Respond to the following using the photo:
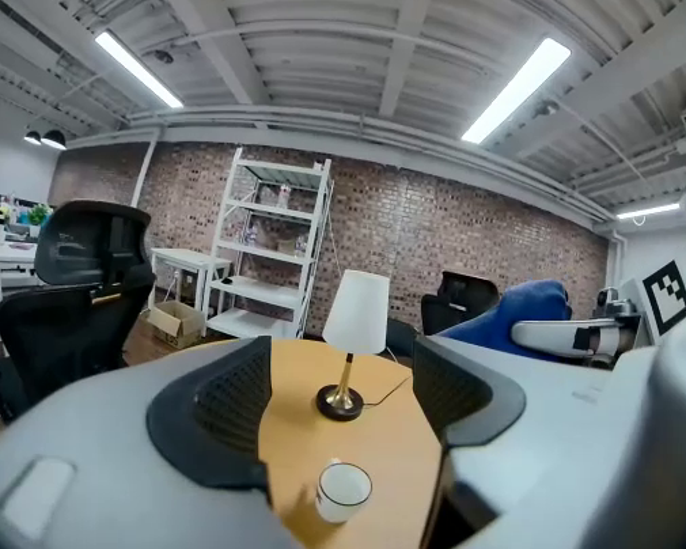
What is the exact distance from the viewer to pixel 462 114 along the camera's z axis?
165.8 centimetres

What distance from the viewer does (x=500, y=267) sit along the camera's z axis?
8.047ft

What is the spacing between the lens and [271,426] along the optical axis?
0.422 meters

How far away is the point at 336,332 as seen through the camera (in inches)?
18.40

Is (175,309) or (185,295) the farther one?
(185,295)

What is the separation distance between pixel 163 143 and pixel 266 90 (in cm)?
214.4

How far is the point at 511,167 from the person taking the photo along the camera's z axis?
180.9 cm

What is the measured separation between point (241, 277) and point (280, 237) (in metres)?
0.715

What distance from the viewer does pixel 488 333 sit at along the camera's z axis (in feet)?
0.691

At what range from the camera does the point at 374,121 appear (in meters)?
1.765

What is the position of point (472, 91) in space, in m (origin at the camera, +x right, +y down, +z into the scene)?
(1.272, -1.697, 1.291)

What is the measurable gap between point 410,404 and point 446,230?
2.351 metres

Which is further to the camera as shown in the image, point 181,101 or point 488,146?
point 488,146

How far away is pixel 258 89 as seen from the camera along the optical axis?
5.533 ft

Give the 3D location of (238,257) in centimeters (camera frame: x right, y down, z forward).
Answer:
(-136.7, -19.4, 249.6)

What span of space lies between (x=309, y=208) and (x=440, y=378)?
2.534m

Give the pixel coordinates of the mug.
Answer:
(344, 492)
